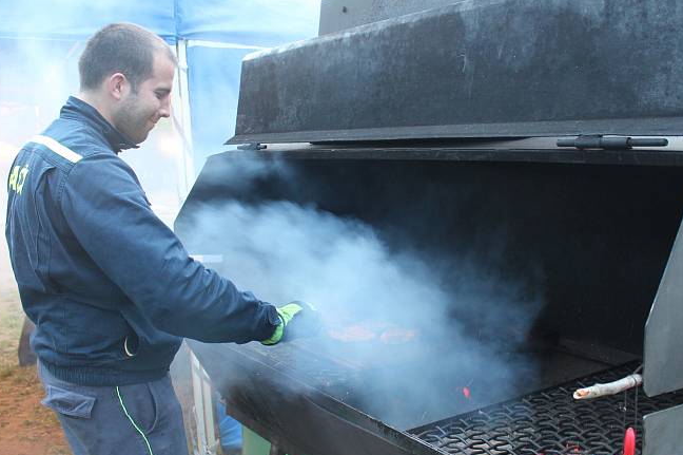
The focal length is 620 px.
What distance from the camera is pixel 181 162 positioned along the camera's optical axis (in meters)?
3.97

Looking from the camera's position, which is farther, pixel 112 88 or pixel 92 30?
pixel 92 30

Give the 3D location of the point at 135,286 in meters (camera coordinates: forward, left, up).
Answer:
(1.72, 0.57, -0.16)

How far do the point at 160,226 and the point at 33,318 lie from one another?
64 centimetres

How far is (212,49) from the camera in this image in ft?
13.0

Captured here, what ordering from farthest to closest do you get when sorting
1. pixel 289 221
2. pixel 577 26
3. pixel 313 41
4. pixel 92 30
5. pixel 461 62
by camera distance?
pixel 92 30, pixel 289 221, pixel 313 41, pixel 461 62, pixel 577 26

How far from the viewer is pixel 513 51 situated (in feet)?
5.49

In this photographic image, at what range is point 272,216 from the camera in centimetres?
292

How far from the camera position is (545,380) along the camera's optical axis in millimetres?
2415

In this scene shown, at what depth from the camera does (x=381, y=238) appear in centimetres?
297

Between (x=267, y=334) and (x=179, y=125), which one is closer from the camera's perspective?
(x=267, y=334)

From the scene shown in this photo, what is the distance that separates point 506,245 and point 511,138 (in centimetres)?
109

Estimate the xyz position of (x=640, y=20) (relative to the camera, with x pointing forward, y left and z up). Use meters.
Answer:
(1.41, -0.67, 0.46)

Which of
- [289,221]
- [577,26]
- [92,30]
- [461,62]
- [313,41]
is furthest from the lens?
[92,30]

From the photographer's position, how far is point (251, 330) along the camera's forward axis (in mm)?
1911

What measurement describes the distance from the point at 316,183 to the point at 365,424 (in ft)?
4.61

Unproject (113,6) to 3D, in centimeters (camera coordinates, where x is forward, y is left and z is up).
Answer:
(372, 136, 131)

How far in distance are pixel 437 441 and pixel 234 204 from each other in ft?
4.89

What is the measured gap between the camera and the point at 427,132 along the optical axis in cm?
186

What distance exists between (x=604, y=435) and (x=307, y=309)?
1000mm

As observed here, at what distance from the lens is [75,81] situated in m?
6.82

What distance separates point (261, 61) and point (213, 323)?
4.05 feet

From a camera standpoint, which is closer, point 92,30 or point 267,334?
point 267,334
